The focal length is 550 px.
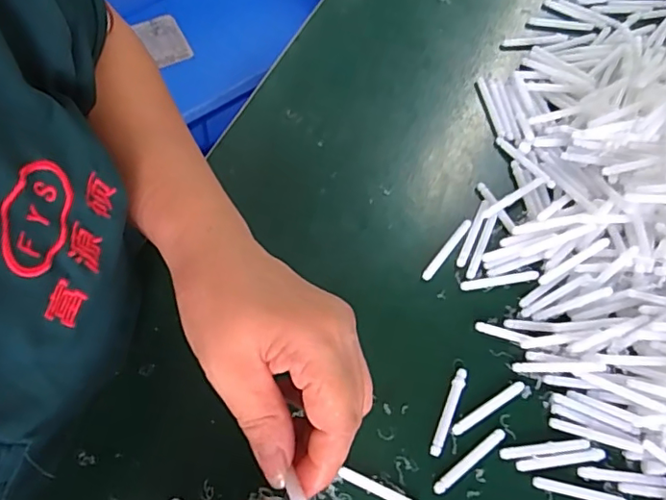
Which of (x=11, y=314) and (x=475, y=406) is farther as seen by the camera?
(x=475, y=406)

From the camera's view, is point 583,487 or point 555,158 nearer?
point 583,487

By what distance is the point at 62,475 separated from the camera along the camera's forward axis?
32.6cm

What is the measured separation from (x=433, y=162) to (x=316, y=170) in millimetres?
93

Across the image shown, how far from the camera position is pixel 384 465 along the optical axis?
0.351 meters

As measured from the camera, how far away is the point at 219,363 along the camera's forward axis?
243 millimetres

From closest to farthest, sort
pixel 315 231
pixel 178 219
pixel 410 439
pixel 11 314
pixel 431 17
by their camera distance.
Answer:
1. pixel 11 314
2. pixel 178 219
3. pixel 410 439
4. pixel 315 231
5. pixel 431 17

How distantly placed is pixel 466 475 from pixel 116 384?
0.233 meters

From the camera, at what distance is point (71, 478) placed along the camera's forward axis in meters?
0.326

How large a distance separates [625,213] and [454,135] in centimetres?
13.8

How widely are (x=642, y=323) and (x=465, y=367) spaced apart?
0.126 meters

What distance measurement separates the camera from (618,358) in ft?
1.256

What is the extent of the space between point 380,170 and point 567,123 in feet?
0.512

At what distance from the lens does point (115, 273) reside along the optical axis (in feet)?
0.865

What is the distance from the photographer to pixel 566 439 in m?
0.367

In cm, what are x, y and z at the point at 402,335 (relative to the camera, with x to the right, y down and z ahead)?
(4.8, 5.9, 38.5)

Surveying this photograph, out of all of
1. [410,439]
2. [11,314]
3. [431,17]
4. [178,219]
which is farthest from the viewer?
[431,17]

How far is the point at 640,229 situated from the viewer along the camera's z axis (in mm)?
405

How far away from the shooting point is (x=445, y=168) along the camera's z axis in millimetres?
437

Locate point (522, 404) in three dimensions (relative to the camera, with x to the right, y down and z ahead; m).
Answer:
(0.127, 0.104, 0.375)

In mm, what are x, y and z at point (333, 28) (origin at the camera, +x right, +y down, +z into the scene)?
(1, -191, 472)

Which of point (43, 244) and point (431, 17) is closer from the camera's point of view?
point (43, 244)

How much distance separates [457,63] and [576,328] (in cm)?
23.7
